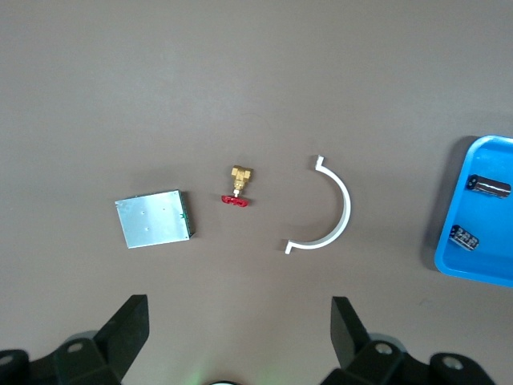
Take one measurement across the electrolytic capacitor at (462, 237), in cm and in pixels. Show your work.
Actual size ≈ 5.3 cm
Edges: (451, 230), (476, 247)
Size in pixels = √((476 - 451)² + (247 - 230)²) = 30 px
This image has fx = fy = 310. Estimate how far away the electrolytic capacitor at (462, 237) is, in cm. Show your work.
Depth = focal length · actual size / size in pixels = 310 · 5.3 / 30 = 54.8 cm
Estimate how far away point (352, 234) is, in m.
0.611
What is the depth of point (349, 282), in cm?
63.1
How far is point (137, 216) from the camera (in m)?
0.600
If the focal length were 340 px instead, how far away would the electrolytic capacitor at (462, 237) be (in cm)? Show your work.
Depth = focal length · actual size / size in pixels = 340 · 5.3 / 30 = 60.1 cm
